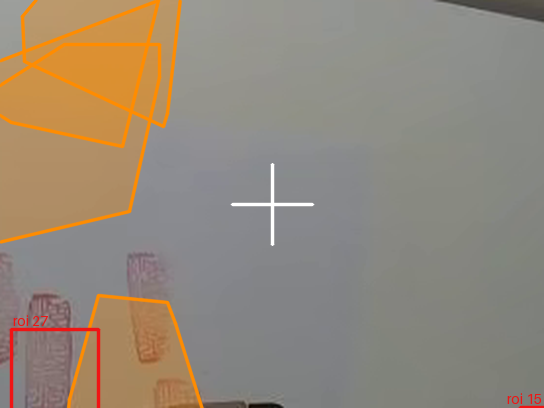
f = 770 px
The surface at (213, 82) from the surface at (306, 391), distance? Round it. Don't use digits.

Fourteen centimetres.

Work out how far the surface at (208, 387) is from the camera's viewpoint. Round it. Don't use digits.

Twenty-one centimetres.

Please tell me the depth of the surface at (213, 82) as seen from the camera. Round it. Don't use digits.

Thirty centimetres.

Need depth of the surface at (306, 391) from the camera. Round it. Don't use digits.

Twenty-one centimetres.

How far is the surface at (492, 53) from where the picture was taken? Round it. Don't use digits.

Thirty-three centimetres.

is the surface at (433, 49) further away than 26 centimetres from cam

Yes.

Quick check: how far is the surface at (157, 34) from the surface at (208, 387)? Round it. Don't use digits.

Seventeen centimetres.

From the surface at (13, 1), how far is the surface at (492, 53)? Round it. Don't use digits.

Twenty-one centimetres.

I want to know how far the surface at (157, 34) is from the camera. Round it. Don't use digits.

Thirty-two centimetres.

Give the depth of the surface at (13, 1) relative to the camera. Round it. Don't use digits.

Thirty-three centimetres.

